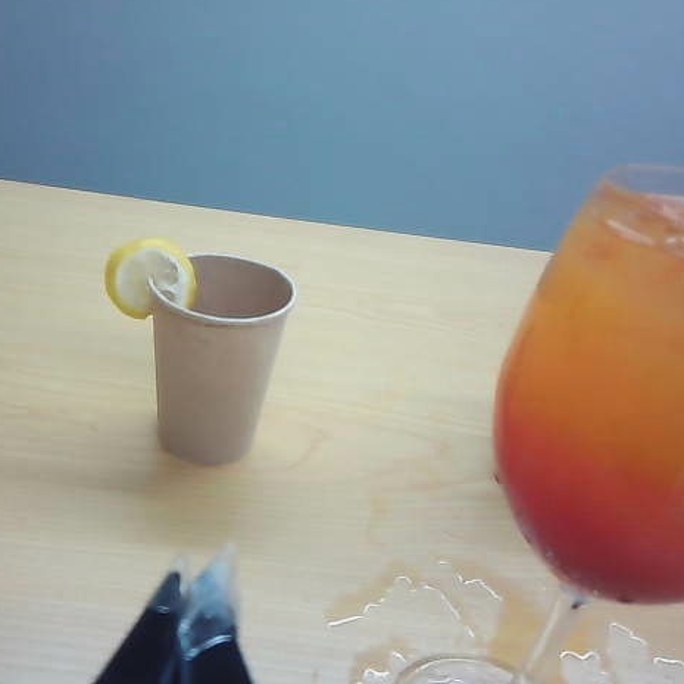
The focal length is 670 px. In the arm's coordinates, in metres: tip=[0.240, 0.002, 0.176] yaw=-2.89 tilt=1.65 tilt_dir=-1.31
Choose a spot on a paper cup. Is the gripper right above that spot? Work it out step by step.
Paper cup: pixel (215, 362)
Where the gripper would land: below the image
Error right in the image ≈ -0.004 m
Error up in the image ≈ 0.210 m
Image right, in the arm's axes = (cos(yaw), sin(yaw)) = (cos(-2.89), sin(-2.89)) = (-0.969, -0.249)
Image up, in the arm's axes = (-sin(yaw), cos(yaw)) = (0.249, -0.969)
Move = error right × image right + error up × image up = -0.004 × (-0.969, -0.249) + 0.210 × (0.249, -0.969) = (0.056, -0.202) m
Target = tip + move = (0.240, 0.002) + (0.056, -0.202) = (0.296, -0.200) m
Distance to move = √(0.056² + (-0.202)²) = 0.210 m
Lined up (within 0.02 m)? 0.210 ≥ 0.02, so no
